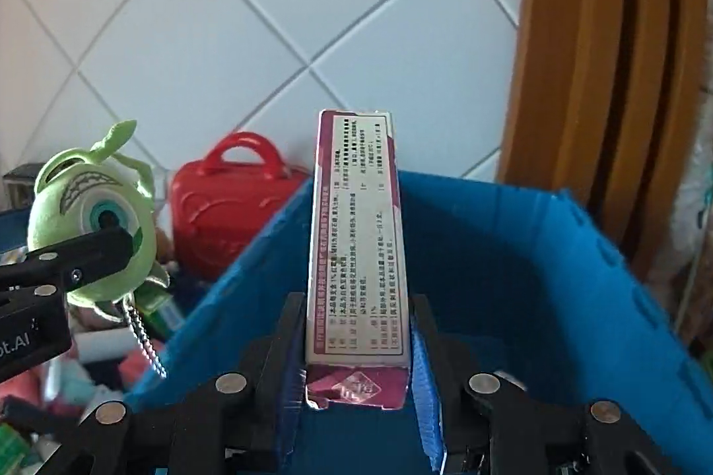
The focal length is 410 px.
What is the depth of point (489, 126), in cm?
88.1
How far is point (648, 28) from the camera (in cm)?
64.6
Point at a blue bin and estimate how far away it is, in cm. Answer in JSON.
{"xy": [558, 315], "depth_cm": 50.9}
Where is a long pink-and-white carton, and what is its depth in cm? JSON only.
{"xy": [356, 280], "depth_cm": 11.6}
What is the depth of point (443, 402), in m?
0.073
